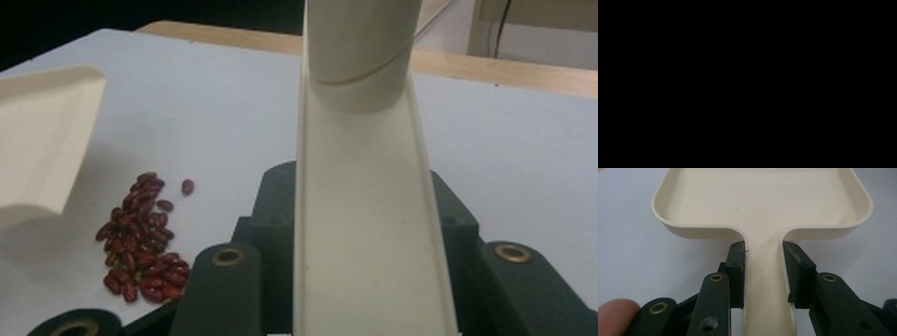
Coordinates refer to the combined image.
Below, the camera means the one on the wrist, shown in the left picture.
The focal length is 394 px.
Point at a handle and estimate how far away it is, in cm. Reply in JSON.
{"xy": [371, 253], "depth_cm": 7.4}
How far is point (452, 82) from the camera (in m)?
0.384
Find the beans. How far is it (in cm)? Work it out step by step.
Location: (143, 239)
Endpoints: (104, 251), (173, 233)
Size in pixels = sqrt((173 - 104)^2 + (251 - 233)^2) = 71 px
Physical size ≈ 4.6 cm
Depth = focal length * physical size / size in pixels = 394 * 4.6 / 71 = 25.5 cm
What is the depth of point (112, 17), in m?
1.082
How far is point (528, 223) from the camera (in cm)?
24.3
